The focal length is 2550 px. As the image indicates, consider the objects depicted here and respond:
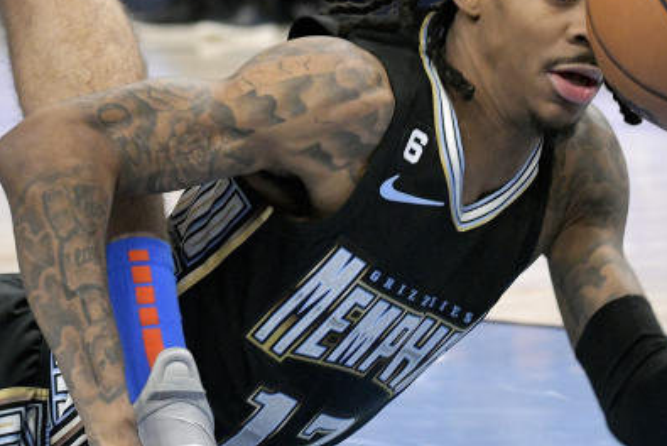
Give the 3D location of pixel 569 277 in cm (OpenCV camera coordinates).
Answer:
(30, 7, 324)

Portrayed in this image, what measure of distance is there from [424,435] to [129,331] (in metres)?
0.87

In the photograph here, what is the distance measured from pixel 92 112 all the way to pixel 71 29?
0.31 metres

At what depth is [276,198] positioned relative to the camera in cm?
307

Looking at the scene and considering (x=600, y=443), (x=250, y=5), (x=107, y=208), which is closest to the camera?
(x=107, y=208)

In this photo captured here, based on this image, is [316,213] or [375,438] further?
[375,438]

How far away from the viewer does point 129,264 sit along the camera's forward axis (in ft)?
9.88

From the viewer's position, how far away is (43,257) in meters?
2.90

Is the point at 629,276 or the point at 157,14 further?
the point at 157,14

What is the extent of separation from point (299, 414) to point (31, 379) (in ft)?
1.09

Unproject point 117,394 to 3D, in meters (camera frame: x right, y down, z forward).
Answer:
(-0.24, 0.19, 2.87)

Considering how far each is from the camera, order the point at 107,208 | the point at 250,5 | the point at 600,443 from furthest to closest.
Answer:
the point at 250,5 > the point at 600,443 > the point at 107,208

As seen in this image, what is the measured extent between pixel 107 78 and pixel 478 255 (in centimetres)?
51

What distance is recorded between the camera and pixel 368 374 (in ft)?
10.3

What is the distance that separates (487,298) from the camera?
3.16m

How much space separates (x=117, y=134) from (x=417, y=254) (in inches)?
15.9

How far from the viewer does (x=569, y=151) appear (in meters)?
3.21

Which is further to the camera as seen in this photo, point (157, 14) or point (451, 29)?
point (157, 14)

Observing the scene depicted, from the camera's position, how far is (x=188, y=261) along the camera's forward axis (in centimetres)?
320

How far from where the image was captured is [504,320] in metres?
4.72

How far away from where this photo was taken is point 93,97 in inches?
116

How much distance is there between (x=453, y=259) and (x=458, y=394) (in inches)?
38.7

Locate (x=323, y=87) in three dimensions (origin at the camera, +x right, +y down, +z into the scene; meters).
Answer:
(-0.01, -0.16, 2.96)
